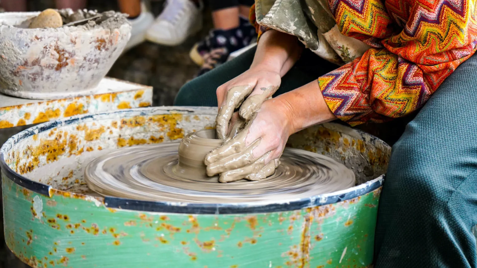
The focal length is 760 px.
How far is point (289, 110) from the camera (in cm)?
122.5
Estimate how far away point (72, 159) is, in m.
1.34
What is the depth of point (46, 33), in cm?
133.3
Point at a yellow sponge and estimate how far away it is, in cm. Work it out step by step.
Location: (47, 20)
Edge pixels: (30, 23), (61, 17)
Apparent size = √((61 - 30)² + (23 - 17)²) = 32 px
Real size ≈ 6.0 cm
Depth = focal length · real size / apparent size = 760 · 6.0 / 32 = 142.5 cm
